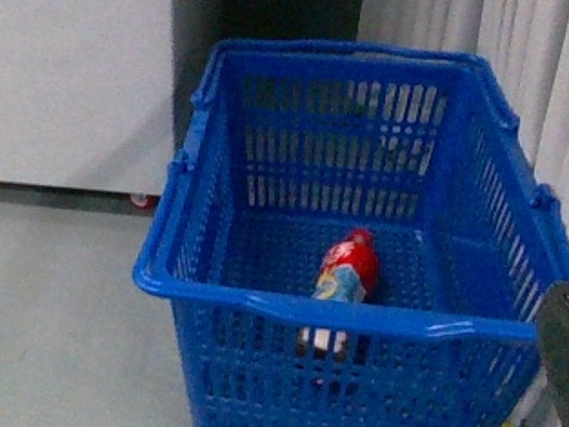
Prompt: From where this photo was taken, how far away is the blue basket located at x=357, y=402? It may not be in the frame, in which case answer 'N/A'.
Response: 643 mm

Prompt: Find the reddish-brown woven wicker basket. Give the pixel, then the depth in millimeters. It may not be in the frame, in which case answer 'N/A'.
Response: N/A

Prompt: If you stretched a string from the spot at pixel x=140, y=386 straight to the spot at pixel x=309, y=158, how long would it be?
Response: 343 mm

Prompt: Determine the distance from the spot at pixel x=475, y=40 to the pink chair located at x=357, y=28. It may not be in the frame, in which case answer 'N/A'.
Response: N/A

